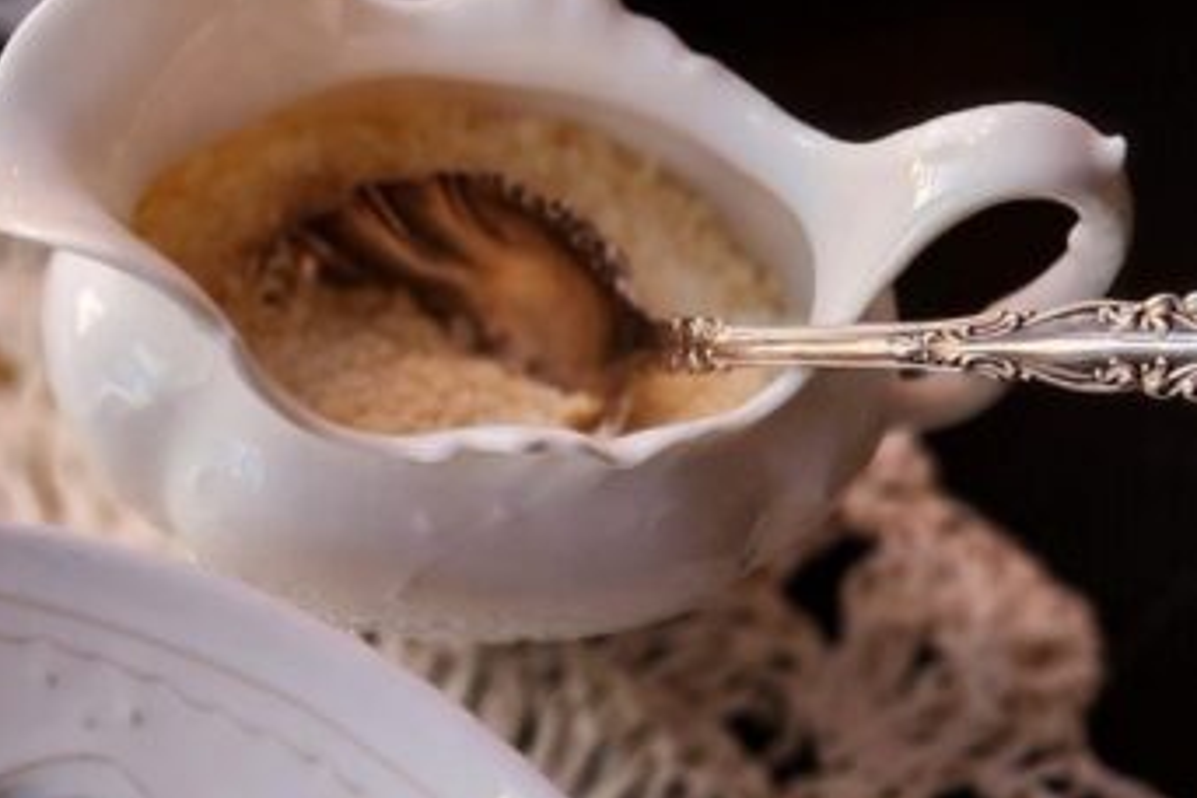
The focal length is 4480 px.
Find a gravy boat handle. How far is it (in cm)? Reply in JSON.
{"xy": [992, 183], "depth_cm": 60.5}
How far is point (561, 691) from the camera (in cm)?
68.0
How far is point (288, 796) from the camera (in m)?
0.610
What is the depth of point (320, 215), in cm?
65.1
